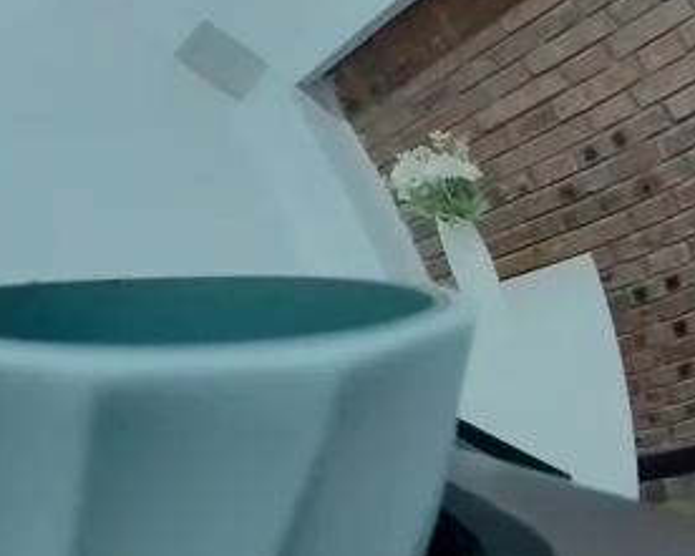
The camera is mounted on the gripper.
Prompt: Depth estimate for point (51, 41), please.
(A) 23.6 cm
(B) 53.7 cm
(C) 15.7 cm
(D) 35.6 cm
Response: (B)

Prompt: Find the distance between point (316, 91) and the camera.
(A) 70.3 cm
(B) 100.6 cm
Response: (B)

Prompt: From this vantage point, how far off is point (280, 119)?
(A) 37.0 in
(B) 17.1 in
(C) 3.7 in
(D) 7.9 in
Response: (A)

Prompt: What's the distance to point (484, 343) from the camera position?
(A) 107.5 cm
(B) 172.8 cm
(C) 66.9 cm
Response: (C)

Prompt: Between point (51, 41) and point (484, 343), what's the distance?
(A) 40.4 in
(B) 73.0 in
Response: (A)

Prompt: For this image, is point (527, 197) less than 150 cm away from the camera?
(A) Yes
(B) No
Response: (A)

